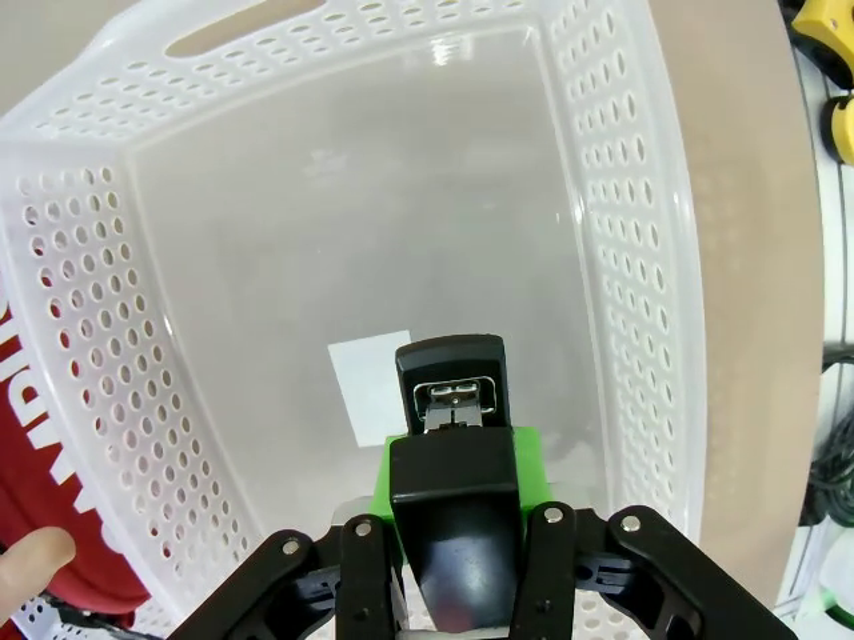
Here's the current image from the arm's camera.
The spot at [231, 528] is 1.7 centimetres above the table.
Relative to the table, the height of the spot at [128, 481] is 5.9 centimetres.
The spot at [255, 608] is 12.8 centimetres above the table.
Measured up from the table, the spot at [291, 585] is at 11.9 centimetres.
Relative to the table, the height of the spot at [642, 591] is 12.0 centimetres.
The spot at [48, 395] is 7.5 centimetres above the table.
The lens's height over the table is 18.8 centimetres.
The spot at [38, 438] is 5.7 centimetres above the table.
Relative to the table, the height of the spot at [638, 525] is 10.8 centimetres.
